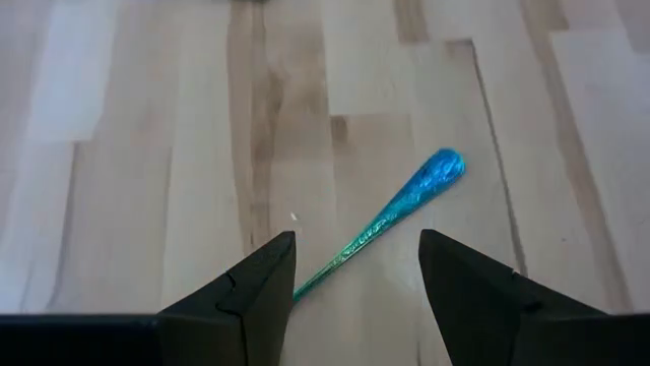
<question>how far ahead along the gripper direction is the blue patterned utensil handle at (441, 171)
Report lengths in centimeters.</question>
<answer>6.4 cm</answer>
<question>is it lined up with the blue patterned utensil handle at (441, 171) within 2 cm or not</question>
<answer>Nope</answer>
